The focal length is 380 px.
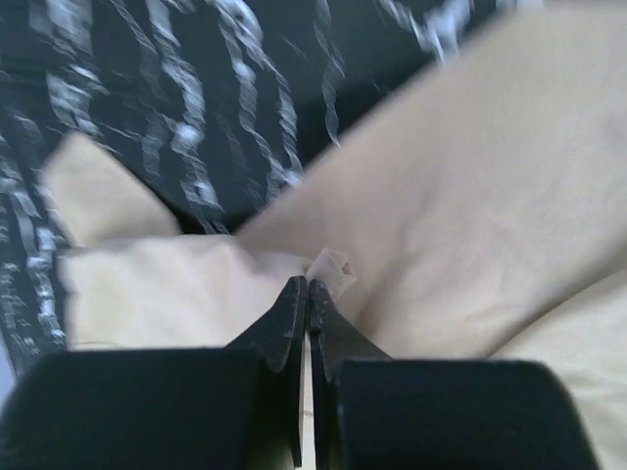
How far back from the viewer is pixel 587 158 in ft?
0.529

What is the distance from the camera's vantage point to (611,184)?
0.524ft

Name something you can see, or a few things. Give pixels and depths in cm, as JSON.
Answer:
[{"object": "tan cloth", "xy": [411, 225], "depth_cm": 20.0}]

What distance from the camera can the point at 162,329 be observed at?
241 mm

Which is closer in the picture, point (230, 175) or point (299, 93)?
point (299, 93)

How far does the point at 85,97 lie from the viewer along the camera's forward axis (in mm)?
280

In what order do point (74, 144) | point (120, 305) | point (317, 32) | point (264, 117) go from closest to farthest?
point (317, 32), point (264, 117), point (120, 305), point (74, 144)

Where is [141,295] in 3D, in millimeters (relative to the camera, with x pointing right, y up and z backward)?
(-110, -36, -242)

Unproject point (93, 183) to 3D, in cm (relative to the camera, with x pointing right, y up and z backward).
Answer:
(-17.4, 4.3, -29.8)

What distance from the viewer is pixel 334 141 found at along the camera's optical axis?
0.680 feet

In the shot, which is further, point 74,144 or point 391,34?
point 74,144

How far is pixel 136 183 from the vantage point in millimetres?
278

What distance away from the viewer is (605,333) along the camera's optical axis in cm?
17.2

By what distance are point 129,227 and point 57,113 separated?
11.0cm

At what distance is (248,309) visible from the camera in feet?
0.677

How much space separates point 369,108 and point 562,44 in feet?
0.279

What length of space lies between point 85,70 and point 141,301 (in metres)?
0.175

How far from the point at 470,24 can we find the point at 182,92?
0.561 feet
